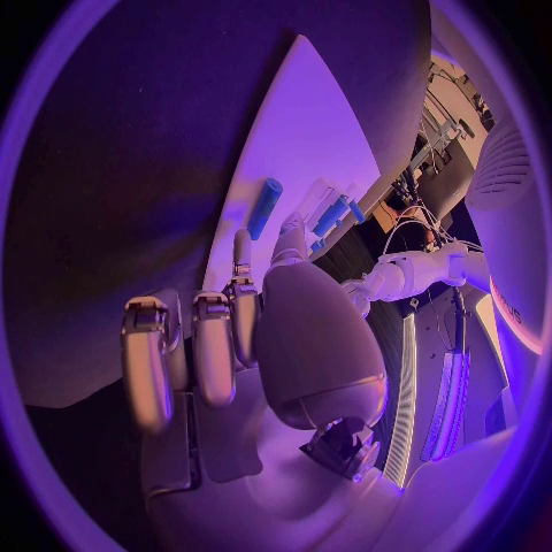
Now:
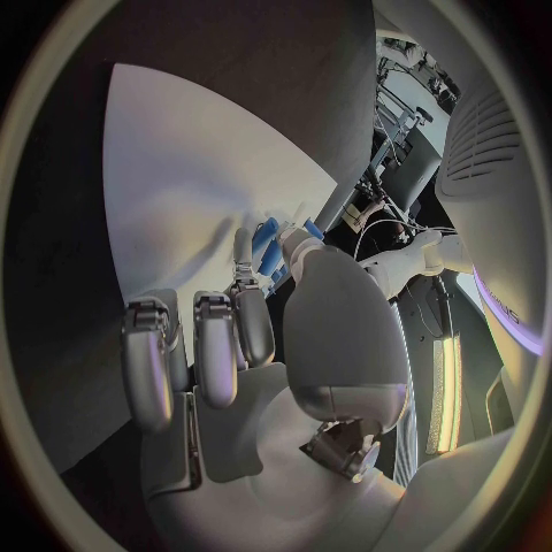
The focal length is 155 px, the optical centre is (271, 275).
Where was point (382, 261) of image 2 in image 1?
[410, 258]
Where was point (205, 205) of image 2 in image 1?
[302, 155]
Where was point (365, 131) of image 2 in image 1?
[410, 132]
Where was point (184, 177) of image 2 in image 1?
[301, 128]
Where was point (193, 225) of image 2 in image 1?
[290, 168]
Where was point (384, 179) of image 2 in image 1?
[421, 184]
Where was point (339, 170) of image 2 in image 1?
[384, 163]
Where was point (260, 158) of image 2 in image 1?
[341, 134]
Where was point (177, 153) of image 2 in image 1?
[304, 110]
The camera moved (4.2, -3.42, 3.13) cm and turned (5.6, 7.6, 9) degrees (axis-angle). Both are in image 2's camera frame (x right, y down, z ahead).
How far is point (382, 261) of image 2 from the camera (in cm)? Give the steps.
In image 1: (410, 258)
Lens distortion: too large to triangulate
Depth by eye ≈ 37.0 cm
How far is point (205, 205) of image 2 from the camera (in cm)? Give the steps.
In image 1: (302, 155)
Lens distortion: too large to triangulate
Depth by eye ≈ 9.2 cm
